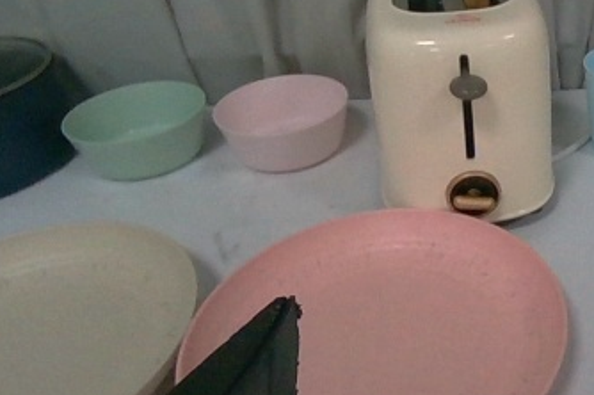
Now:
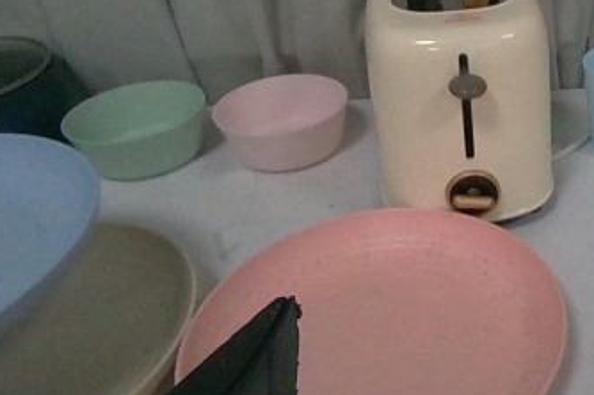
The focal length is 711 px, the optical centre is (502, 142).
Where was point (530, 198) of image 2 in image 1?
[531, 199]
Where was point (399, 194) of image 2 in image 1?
[400, 195]
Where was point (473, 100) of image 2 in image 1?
[474, 101]
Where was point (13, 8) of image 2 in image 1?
[13, 8]
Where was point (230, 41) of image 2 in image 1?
[230, 42]
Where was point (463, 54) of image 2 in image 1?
[464, 55]
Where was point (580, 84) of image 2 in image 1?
[581, 85]
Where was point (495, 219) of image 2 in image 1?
[495, 220]
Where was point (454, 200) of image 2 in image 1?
[455, 200]
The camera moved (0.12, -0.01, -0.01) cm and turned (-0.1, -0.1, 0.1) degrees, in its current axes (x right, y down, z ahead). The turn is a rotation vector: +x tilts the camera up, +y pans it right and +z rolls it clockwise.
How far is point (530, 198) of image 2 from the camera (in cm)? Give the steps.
In image 1: (531, 199)
Lens distortion: small
Corrected for the turn = (531, 199) rotated by (0.1, 0.1, -0.1) degrees = (532, 198)
Disparity in x = 532 - 530 = 2 px, too small to triangulate
Depth by eye ≈ 54.1 cm
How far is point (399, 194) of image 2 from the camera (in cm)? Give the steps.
In image 1: (400, 195)
Lens distortion: small
Corrected for the turn = (400, 195) rotated by (0.1, 0.1, -0.1) degrees = (401, 194)
Disparity in x = 401 - 399 = 2 px, too small to triangulate
Depth by eye ≈ 53.7 cm
